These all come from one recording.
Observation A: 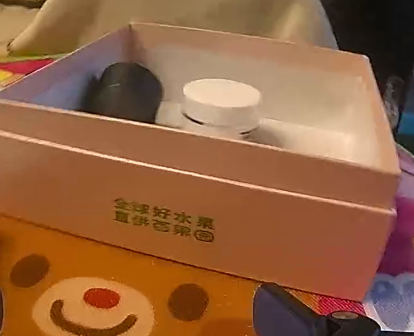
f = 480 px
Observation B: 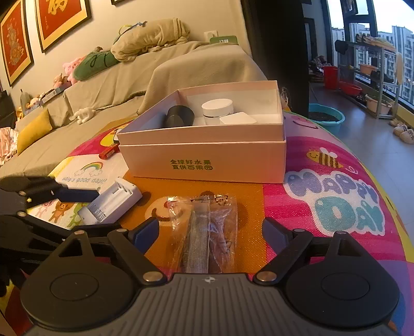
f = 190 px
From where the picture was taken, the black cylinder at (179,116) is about 30 centimeters away.
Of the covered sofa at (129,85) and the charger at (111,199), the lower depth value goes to the charger.
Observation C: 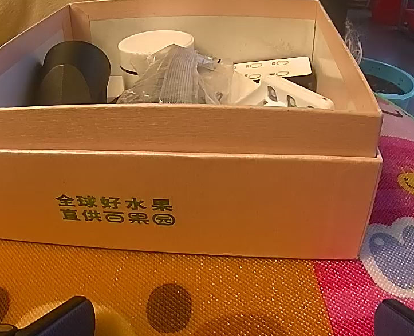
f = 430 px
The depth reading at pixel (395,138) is 26 centimeters.
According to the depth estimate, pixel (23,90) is 25 centimeters from the camera.
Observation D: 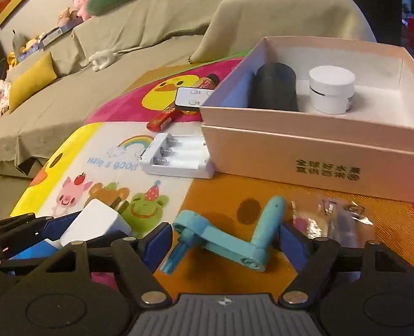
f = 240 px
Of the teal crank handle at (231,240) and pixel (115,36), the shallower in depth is the teal crank handle at (231,240).
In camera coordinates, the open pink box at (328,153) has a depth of 15 centimeters.
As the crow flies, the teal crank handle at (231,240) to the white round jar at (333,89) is 19 centimeters.
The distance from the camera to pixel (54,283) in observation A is 21 centimeters.
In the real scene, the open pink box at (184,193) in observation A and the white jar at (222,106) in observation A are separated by 11 centimeters, point to point.
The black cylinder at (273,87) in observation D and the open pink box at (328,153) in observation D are 12 centimeters apart.
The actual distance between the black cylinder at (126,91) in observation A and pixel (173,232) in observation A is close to 13 centimeters.
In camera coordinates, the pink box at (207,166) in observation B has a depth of 20 centimeters.
